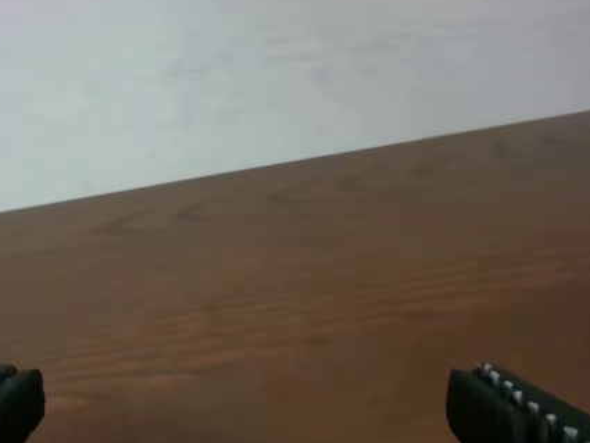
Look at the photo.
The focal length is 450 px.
### How far does the surface at (2, 65) sit from the surface at (71, 99)? (in centimeters) Leave out the unit.
8.0

### Give me the range from the camera to the surface at (206, 177). (in centimeters) Leave out the unit.
61.7

### What distance is the surface at (71, 99) from the camera at? (in centimeters) Leave out the unit.
51.8

### Estimate the camera's range to the surface at (7, 24). (in centimeters) Leave out the unit.
46.4

### Compute the depth of the surface at (2, 65) in camera coordinates. (in centimeters) Leave out the unit.
47.9

